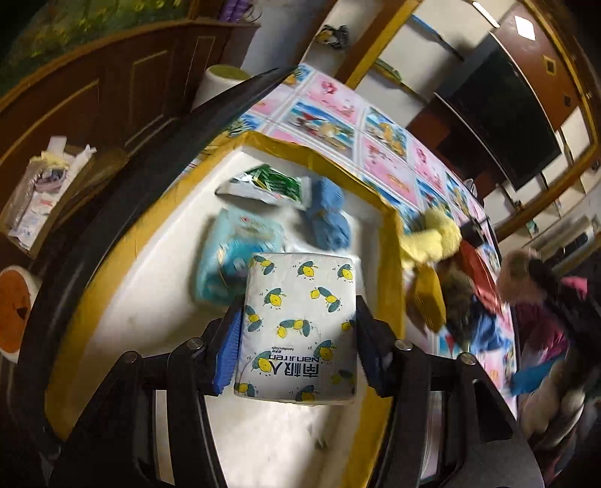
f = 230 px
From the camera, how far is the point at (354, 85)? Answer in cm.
Approximately 120.5 cm.
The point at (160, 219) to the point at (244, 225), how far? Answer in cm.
Close to 6.1 cm.
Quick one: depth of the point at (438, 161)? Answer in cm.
That's 54.1 cm.
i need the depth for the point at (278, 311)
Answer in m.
Somewhere near 0.103 m.
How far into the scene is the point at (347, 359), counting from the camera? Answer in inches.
About 3.6 in.
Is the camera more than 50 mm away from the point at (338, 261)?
Yes.
